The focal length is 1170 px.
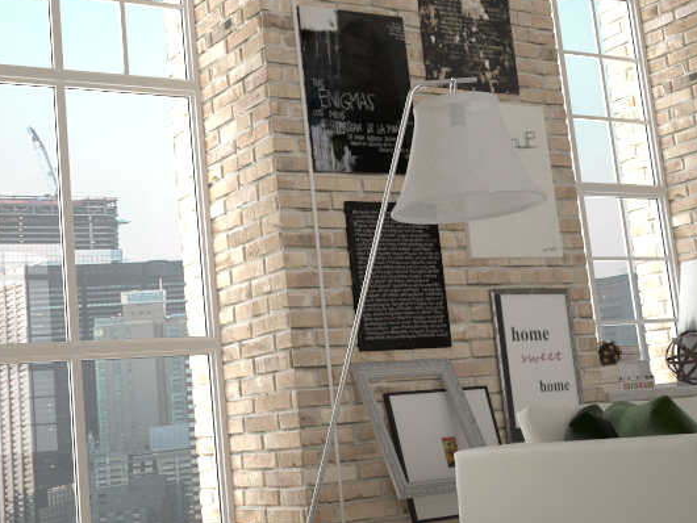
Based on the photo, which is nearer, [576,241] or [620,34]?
[576,241]

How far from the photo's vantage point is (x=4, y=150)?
517 cm

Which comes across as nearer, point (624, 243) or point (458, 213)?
point (458, 213)

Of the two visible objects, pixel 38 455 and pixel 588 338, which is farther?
pixel 588 338

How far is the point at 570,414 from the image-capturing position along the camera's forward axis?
161 inches

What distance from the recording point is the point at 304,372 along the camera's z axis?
5.03 m

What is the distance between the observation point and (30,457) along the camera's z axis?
5005 millimetres

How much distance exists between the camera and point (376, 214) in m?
5.35

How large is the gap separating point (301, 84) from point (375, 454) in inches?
65.8

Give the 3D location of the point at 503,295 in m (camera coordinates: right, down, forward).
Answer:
(0.74, 0.16, 5.70)

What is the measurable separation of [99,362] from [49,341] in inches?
9.9

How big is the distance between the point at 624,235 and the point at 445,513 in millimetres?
2761

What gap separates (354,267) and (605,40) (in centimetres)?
310

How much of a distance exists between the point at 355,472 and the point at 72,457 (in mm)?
1239

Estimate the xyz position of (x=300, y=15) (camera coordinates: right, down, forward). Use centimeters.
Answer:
(-22, -113, 532)

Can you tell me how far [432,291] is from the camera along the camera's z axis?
5.45 m

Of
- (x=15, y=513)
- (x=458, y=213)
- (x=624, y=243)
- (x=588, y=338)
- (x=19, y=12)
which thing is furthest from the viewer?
(x=624, y=243)

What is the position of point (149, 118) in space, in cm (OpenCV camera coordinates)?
(-96, -69, 560)

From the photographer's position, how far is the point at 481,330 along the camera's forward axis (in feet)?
18.4

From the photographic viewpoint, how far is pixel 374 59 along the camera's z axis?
550cm

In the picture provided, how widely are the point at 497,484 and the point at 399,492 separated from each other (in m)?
1.04

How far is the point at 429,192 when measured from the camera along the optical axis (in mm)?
3272

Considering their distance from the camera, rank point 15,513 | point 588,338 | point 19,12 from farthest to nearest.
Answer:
1. point 588,338
2. point 19,12
3. point 15,513
